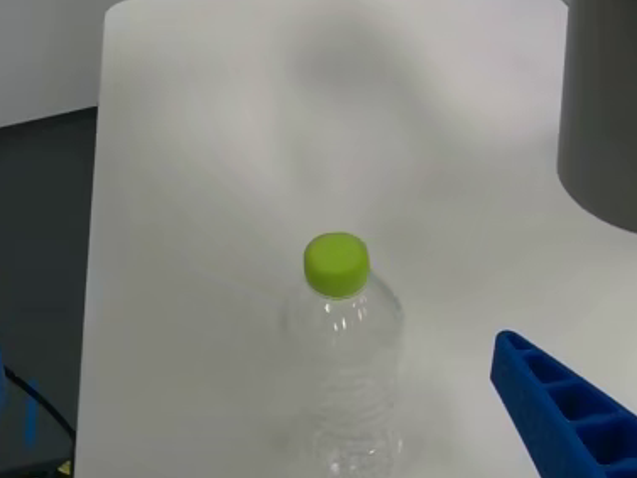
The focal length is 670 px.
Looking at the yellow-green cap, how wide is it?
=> 3.0 centimetres
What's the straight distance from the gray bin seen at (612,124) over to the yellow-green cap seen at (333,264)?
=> 31.6 centimetres
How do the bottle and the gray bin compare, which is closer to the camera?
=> the bottle
